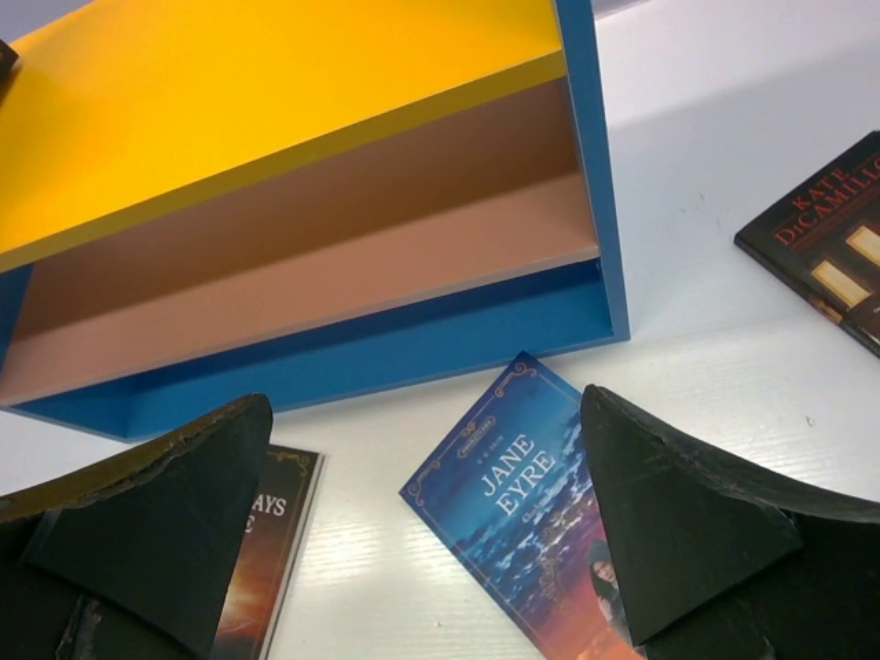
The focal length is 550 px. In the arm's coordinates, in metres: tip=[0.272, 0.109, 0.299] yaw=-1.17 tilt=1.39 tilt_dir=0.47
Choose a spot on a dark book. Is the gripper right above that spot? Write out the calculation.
Dark book: at (282, 502)
Spot straight below the gripper: (573, 535)
Offset right in the image ≈ -0.239 m
Offset up in the image ≈ 0.041 m
Image right, in the arm's axes = (cos(yaw), sin(yaw)) = (cos(-1.17), sin(-1.17)) = (0.390, -0.921)
Image up, in the arm's axes = (-sin(yaw), cos(yaw)) = (0.921, 0.390)
Move = offset right × image right + offset up × image up = -0.239 × (0.390, -0.921) + 0.041 × (0.921, 0.390) = (-0.055, 0.236) m
New position = tip + move = (0.272, 0.109) + (-0.055, 0.236) = (0.217, 0.345) m
Length of the move = √((-0.055)² + 0.236²) = 0.242 m
Lined up (within 0.02 m)? 0.242 ≥ 0.02, so no
